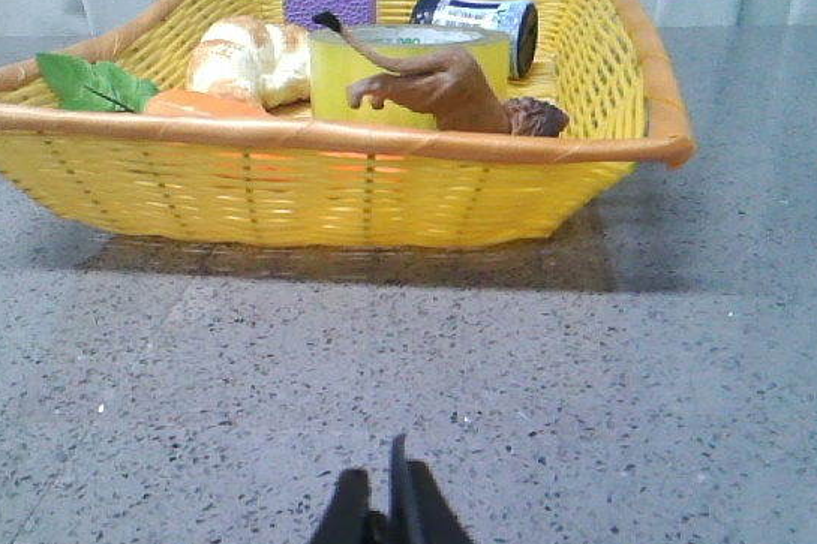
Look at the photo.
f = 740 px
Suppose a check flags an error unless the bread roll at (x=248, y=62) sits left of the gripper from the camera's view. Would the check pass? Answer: yes
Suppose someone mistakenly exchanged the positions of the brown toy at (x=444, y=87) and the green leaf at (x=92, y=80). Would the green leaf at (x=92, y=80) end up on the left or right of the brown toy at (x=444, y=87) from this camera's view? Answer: right
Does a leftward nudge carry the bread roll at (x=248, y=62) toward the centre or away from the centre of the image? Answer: away from the centre
